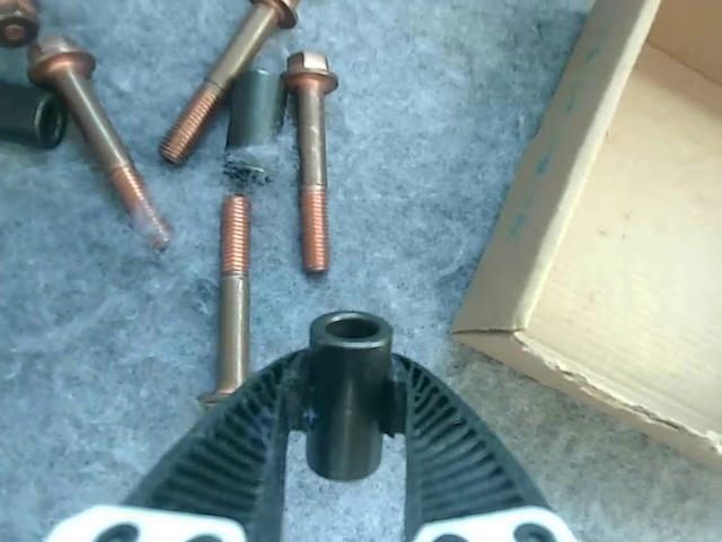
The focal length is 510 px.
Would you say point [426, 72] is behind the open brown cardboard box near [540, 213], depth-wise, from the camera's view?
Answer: yes
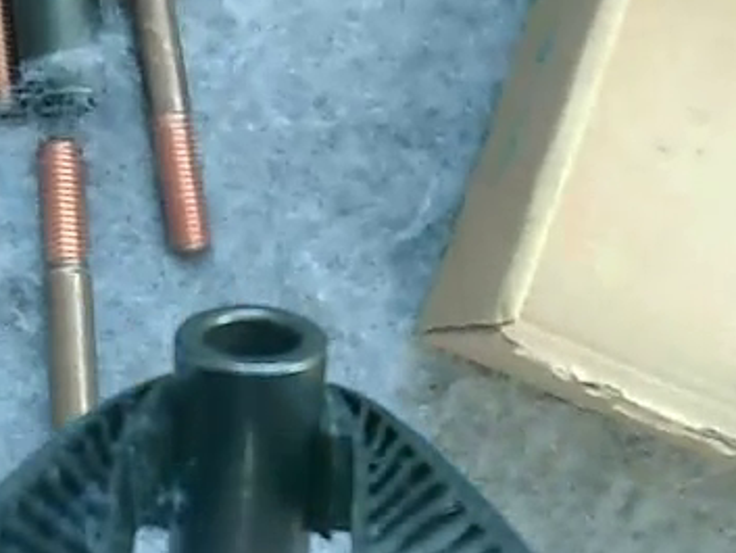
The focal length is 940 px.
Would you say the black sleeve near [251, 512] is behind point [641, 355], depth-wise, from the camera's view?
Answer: no
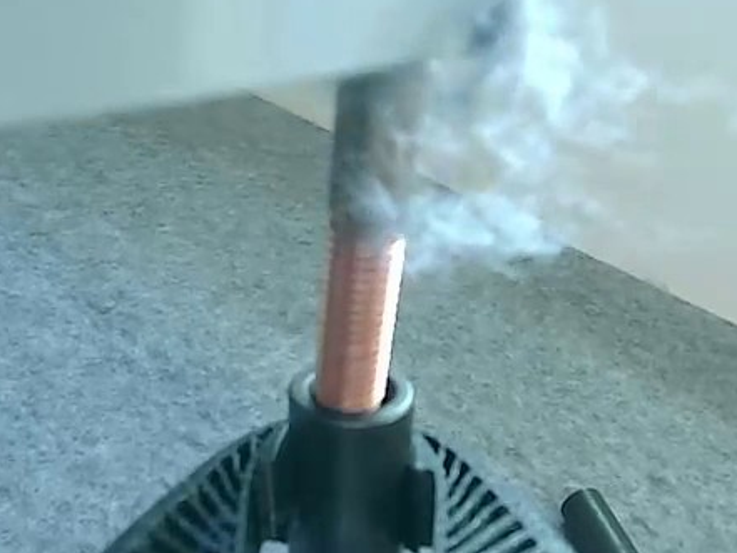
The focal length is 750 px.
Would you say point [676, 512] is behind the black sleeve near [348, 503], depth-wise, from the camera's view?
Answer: yes
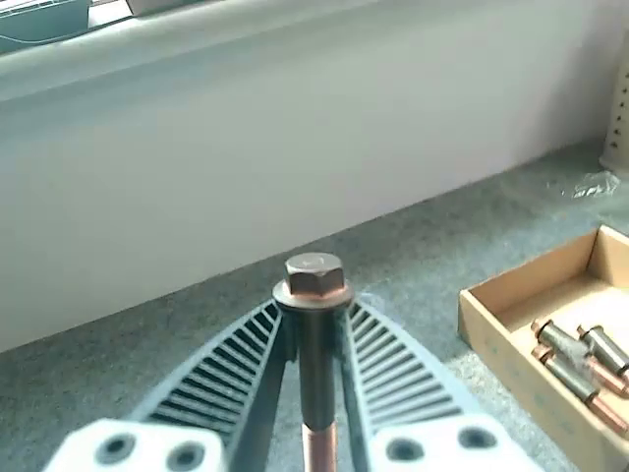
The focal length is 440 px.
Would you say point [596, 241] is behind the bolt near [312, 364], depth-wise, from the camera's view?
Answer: yes
